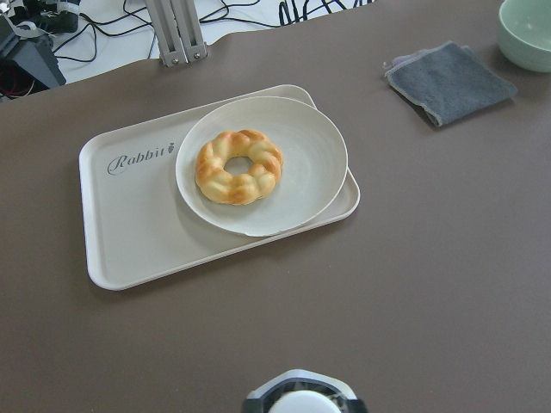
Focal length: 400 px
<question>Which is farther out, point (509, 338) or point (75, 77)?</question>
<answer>Point (75, 77).</answer>
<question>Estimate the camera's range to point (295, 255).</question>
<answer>Roughly 42.5 centimeters.</answer>
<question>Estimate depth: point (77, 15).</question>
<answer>Roughly 81.2 centimeters.</answer>
